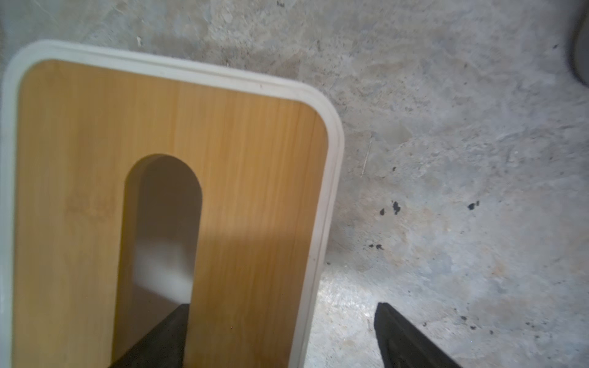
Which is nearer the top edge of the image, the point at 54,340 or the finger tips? the finger tips
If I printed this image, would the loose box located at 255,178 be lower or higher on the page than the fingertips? higher
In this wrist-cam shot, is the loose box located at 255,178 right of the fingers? no
